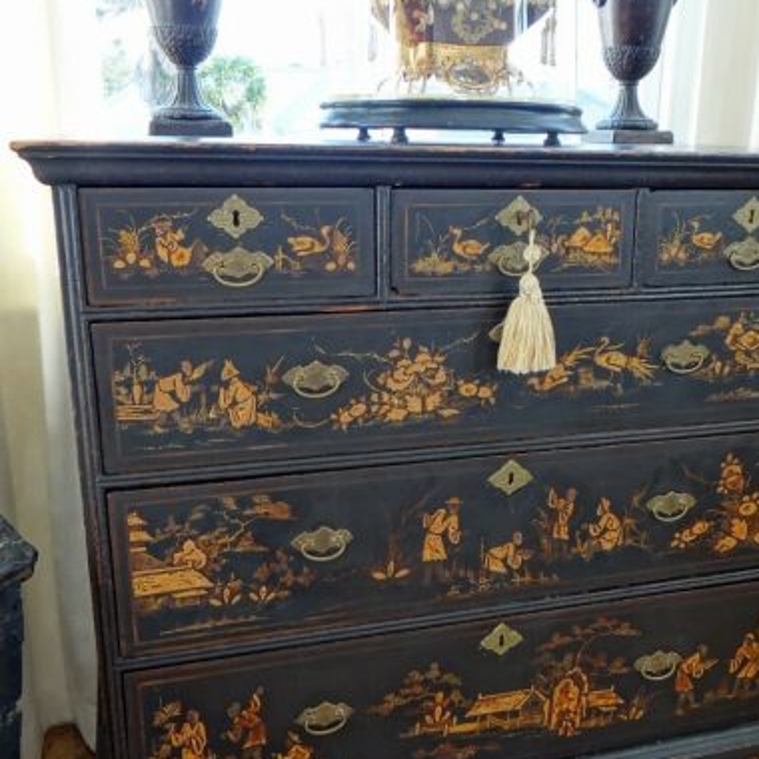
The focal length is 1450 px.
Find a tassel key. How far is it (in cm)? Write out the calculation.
Pixel: (528, 324)
Edges: (526, 372), (532, 230)
Apparent span = √((532 - 526)² + (372 - 230)²) = 142 px
Actual span ≈ 16.2 cm
Distance = focal length × actual span / apparent span = 1450 × 16.2 / 142 = 165.4 cm
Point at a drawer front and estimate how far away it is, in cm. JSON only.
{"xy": [446, 380], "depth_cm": 168.3}
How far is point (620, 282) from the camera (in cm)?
172.1
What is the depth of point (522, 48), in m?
1.95
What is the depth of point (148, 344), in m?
1.56
